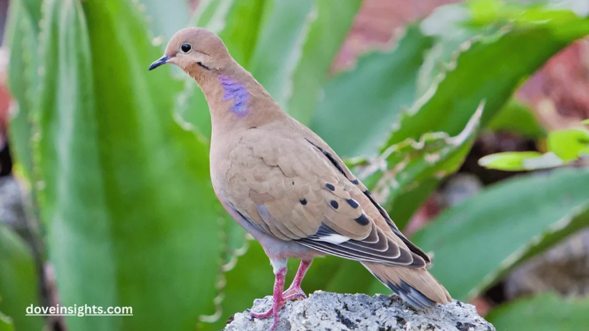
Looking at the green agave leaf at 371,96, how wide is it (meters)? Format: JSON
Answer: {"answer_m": 0.107}
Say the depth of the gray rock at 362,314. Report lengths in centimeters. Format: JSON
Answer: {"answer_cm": 54.8}
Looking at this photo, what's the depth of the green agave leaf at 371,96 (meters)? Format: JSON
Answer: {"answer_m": 0.987}
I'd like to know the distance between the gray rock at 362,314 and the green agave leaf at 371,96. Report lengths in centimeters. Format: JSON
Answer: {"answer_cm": 47.0}
